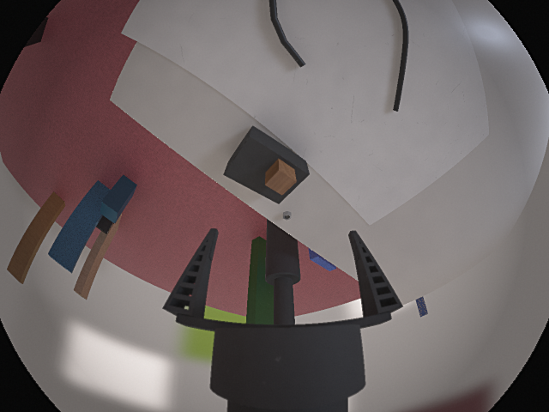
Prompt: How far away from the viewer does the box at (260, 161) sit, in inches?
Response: about 7.5 in

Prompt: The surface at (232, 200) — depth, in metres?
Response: about 1.491 m

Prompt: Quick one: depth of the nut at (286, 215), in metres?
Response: about 0.297 m

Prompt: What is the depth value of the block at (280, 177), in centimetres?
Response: about 17.8 cm

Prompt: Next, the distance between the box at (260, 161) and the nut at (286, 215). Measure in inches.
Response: about 5.0 in

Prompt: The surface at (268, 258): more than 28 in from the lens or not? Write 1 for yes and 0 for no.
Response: 0

